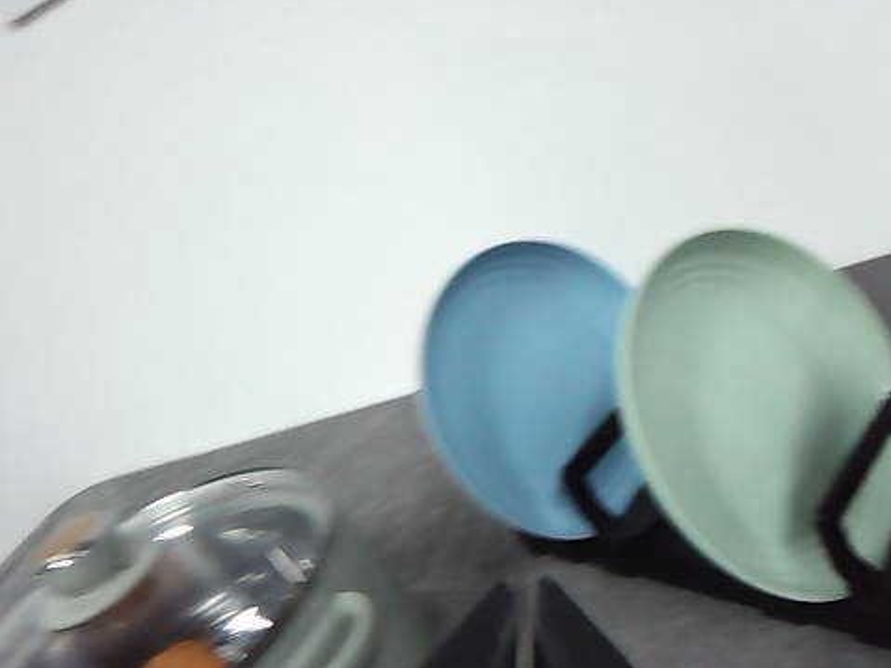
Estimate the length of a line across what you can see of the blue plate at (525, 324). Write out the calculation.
True size ≈ 18.6 cm
Edges: (503, 519), (535, 241)
Apparent size = sqrt((535 - 503)^2 + (519 - 241)^2) = 280 px
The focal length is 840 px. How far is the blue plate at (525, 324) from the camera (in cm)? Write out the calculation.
Depth = focal length * true size / apparent size = 840 * 18.6 / 280 = 55.8 cm
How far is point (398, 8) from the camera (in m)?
0.711
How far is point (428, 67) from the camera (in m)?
0.730
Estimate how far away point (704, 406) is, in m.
0.444
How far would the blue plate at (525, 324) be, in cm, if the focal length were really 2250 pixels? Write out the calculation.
Depth = focal length * true size / apparent size = 2250 * 18.6 / 280 = 149.5 cm
